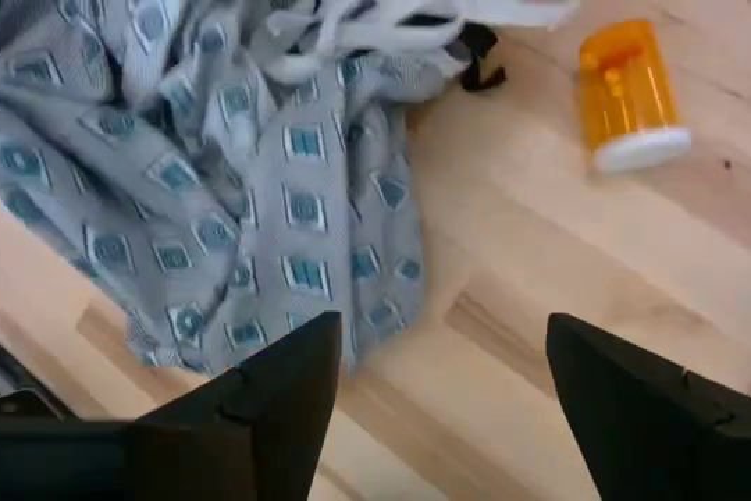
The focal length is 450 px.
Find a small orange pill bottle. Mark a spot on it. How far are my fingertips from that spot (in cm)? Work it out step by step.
Where the fingertips would meet: pixel (446, 329), depth ≈ 10.9 cm
Small orange pill bottle: pixel (629, 96), depth ≈ 23.1 cm
Forward = object depth - fingertip depth = 23.1 - 10.9 = 12.2 cm
Right of the fingertips ≈ 10.6 cm
Down from the fingertips ≈ -9.9 cm
Distance = √(forward² + right² + down²) = √(12.2² + 10.6² + (-9.9)²) = 19.0 cm
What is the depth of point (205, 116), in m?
0.19
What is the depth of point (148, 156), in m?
0.18
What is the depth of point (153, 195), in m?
0.19
